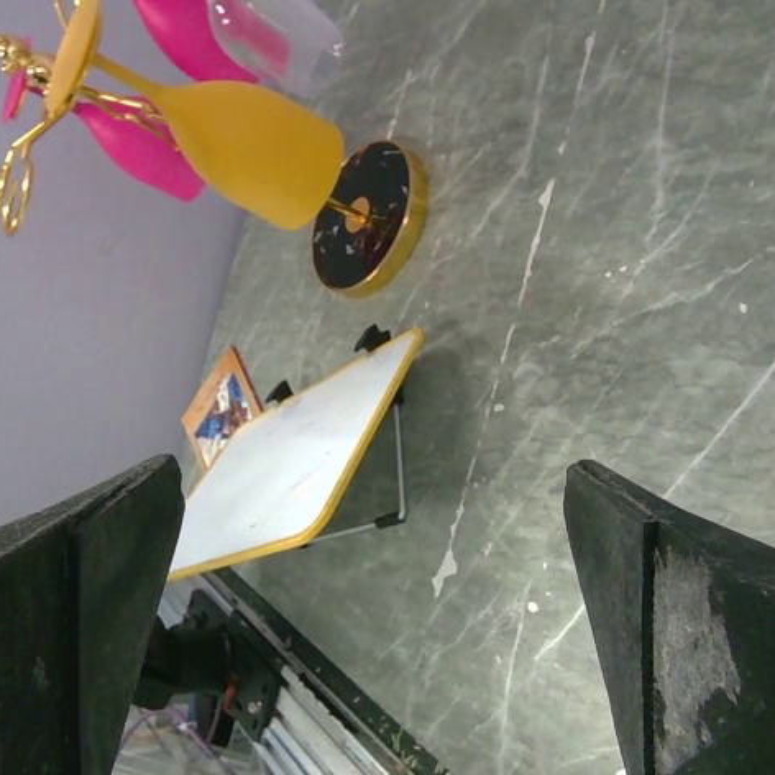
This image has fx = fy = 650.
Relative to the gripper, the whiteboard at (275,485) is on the left.
